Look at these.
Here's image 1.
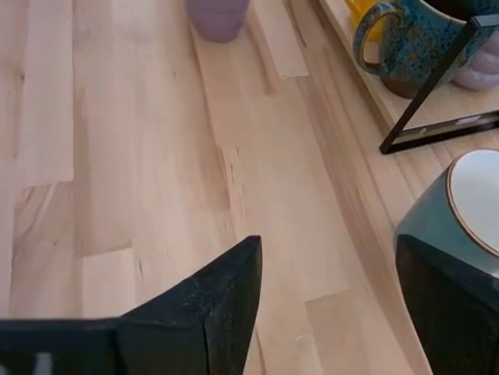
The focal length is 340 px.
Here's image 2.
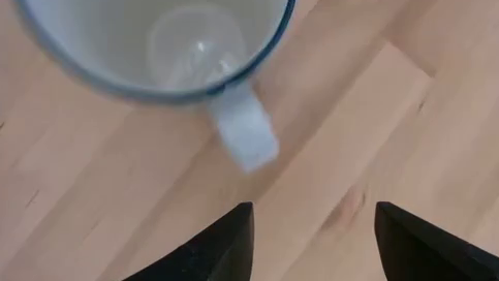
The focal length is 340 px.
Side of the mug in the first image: right.
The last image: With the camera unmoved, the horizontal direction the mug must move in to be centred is right.
